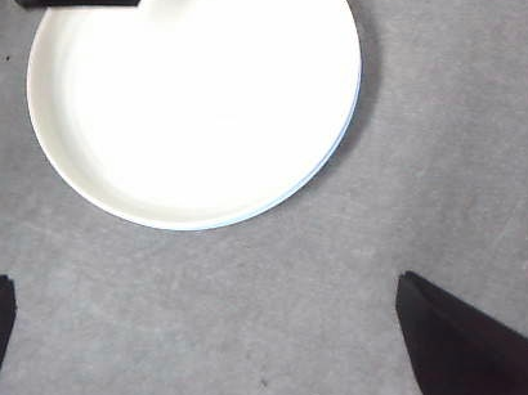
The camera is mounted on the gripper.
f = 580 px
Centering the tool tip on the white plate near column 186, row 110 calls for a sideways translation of 1.3 centimetres to the left.
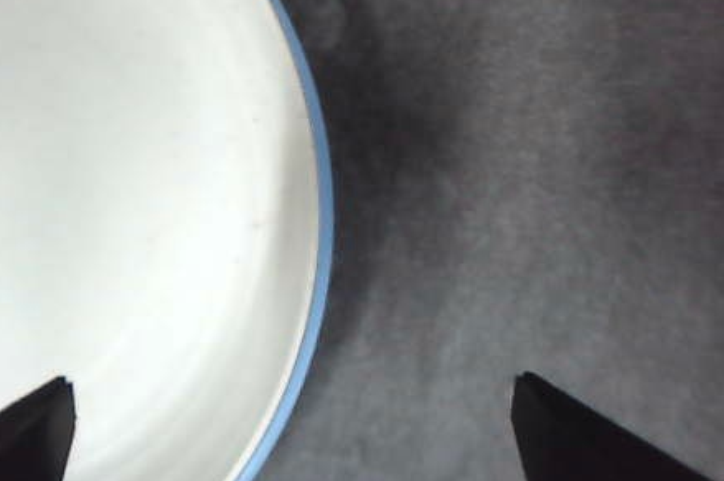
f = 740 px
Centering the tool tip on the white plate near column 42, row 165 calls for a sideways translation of 6.7 centimetres to the left.
